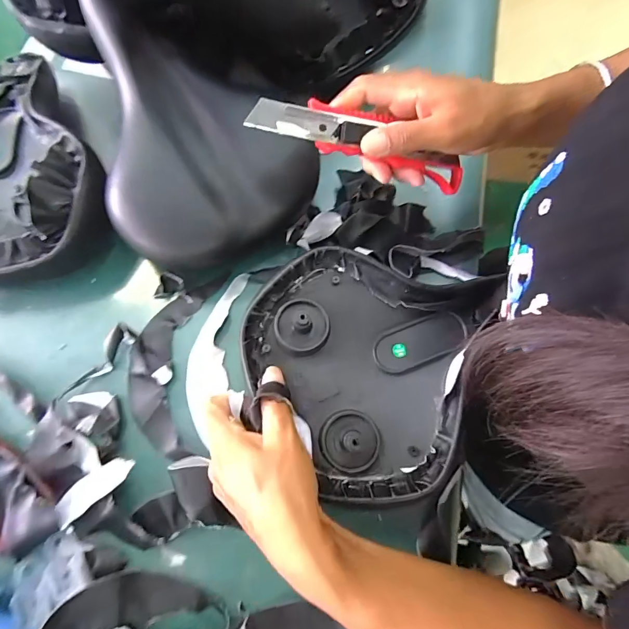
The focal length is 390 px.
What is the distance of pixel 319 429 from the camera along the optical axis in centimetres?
28.6

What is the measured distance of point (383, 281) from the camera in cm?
30.1

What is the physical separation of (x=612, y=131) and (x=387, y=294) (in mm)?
159

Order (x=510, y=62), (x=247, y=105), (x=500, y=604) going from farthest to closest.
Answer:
(x=510, y=62)
(x=247, y=105)
(x=500, y=604)

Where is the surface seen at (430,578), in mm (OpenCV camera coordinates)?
(70, 160, 239)

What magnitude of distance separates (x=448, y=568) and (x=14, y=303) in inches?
16.41

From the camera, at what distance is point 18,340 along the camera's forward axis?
0.350 meters

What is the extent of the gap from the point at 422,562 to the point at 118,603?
210 mm

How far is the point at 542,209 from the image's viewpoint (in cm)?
22.2

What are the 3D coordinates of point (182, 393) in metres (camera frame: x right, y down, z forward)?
(-0.112, 0.068, 0.336)

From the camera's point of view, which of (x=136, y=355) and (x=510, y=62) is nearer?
(x=136, y=355)

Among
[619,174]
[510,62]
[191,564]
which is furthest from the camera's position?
[510,62]

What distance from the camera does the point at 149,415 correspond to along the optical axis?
0.327 metres

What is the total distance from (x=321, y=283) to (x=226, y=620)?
251 millimetres

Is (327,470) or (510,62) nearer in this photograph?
(327,470)

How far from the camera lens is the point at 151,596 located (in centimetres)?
28.1

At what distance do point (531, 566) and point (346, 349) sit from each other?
0.671 m

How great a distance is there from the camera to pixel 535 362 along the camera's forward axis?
194 millimetres

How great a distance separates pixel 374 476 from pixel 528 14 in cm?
114.7

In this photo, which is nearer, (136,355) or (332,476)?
(332,476)

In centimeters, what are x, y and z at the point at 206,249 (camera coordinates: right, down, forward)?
(-9.1, -5.4, 33.0)

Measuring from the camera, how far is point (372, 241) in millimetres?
381

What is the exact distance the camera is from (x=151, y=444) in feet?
1.052
